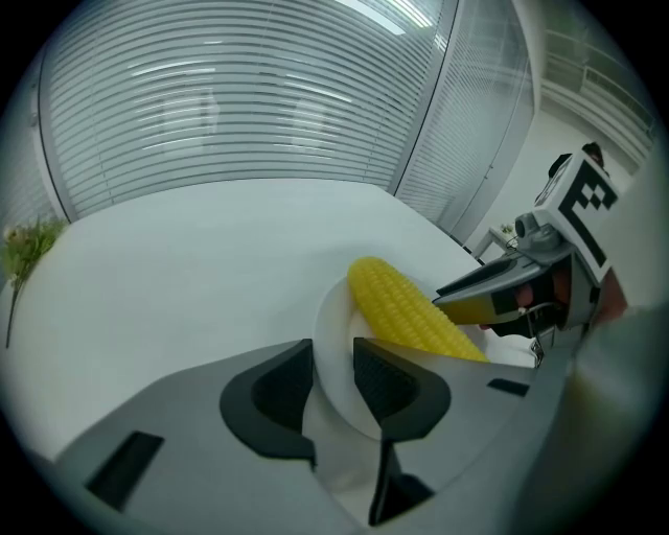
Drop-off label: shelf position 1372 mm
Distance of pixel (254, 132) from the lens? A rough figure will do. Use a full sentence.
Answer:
The camera sees pixel (254, 132) at a depth of 28 centimetres.
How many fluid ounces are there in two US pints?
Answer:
32 fluid ounces
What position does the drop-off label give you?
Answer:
The label gives a shelf position of 1372 mm.
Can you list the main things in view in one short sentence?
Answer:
I can see a yellow ear of corn, a white plate, a white table, some flowers, window blinds and two grippers.
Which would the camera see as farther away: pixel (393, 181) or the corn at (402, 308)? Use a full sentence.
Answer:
Depth comparison of pixel (393, 181) and the corn at (402, 308): the farther is pixel (393, 181).
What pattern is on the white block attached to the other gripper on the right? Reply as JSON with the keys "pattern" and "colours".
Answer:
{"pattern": "blocky square marker", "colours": ["black", "white"]}
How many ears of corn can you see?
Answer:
Just one
